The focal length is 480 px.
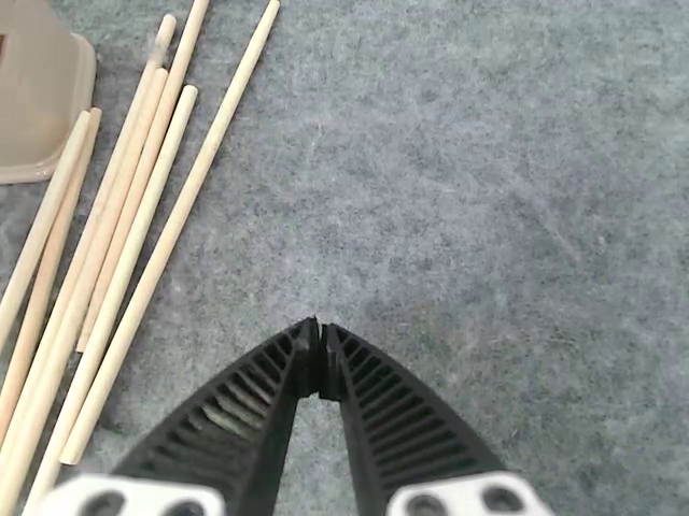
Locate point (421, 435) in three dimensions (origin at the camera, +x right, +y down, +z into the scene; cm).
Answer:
(1.2, 3.3, 9.0)

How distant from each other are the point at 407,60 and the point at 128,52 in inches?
4.75

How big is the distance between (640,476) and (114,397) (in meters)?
0.167

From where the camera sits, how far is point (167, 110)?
0.195 meters

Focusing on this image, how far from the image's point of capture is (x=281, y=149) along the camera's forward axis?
0.190 meters

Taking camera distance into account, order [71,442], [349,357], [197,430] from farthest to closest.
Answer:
[71,442]
[349,357]
[197,430]

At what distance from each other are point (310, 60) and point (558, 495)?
182 millimetres

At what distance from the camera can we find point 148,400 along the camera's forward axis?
162 millimetres

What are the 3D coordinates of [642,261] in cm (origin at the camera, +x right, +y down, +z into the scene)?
(9.8, 0.1, 16.6)

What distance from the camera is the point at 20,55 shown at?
0.165 meters

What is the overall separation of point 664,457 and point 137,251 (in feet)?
0.608

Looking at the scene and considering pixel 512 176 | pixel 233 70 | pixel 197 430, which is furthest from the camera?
pixel 233 70

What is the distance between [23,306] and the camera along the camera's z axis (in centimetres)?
17.2

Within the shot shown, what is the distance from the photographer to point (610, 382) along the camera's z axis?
0.154m

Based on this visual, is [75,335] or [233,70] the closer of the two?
[75,335]

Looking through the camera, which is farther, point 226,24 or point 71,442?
point 226,24

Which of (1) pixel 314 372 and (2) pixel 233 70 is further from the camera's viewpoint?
(2) pixel 233 70

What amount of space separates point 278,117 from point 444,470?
6.04 inches

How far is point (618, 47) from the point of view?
0.196 metres

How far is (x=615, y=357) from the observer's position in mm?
156

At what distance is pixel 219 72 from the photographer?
20.5 centimetres

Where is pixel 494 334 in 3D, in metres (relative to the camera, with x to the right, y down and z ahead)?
(0.046, 0.025, 0.161)

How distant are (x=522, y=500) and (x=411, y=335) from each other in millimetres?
91
